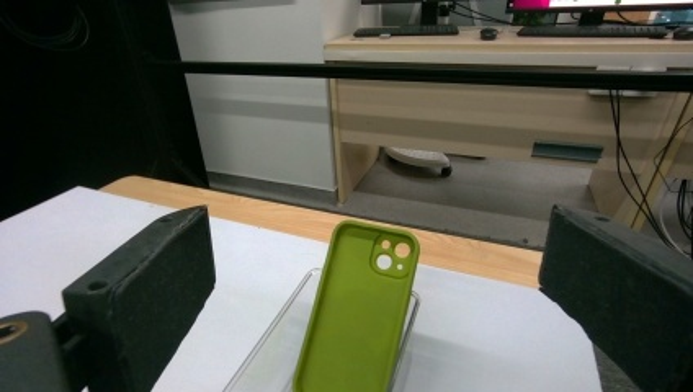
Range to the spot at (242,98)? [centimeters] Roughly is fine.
167cm
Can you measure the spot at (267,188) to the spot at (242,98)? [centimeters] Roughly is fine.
48cm
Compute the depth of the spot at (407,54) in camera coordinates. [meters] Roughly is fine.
1.26m
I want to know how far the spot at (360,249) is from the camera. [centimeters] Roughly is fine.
31cm
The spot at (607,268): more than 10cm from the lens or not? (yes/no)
no
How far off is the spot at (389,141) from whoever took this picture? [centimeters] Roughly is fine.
152cm
